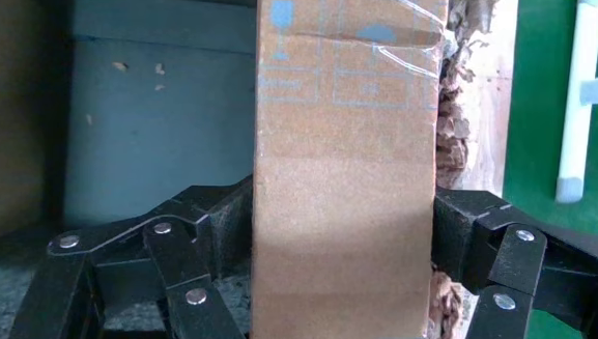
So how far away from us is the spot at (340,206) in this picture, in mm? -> 127 mm
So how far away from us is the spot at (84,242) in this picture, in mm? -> 104 mm
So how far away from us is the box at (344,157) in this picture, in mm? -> 125 mm
